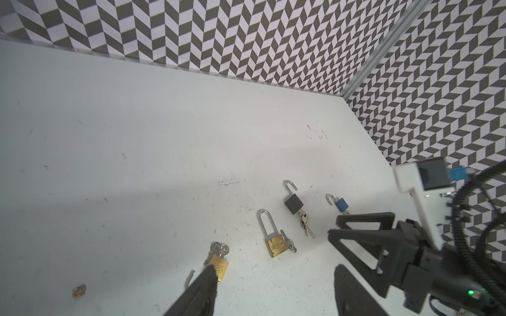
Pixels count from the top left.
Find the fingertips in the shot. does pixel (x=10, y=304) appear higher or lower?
lower
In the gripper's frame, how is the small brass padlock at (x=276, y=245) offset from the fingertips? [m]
right 0.008 meters / down 0.143 meters / forward 0.151 meters
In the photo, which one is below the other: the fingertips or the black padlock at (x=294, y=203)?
the fingertips
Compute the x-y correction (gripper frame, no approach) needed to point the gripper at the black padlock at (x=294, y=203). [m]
right 0.046 meters / down 0.120 meters
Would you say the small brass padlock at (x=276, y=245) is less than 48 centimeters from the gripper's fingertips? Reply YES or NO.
YES
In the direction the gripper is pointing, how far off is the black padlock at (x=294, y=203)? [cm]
22.9 centimeters
